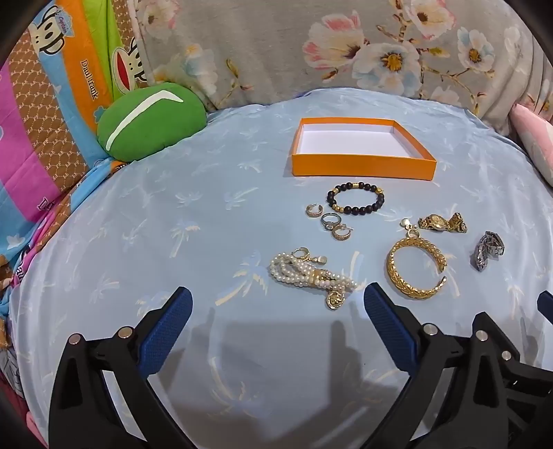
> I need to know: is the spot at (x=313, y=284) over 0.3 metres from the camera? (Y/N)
N
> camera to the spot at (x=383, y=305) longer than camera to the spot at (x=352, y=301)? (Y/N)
N
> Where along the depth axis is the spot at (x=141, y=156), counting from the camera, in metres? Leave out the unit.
0.497
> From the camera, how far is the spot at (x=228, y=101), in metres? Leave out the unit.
0.603
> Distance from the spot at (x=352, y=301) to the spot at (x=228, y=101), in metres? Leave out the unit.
0.688
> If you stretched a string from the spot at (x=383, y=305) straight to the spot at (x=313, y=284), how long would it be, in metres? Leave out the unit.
0.069
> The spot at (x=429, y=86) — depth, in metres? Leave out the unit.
0.425
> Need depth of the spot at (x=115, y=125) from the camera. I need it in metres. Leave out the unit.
0.436
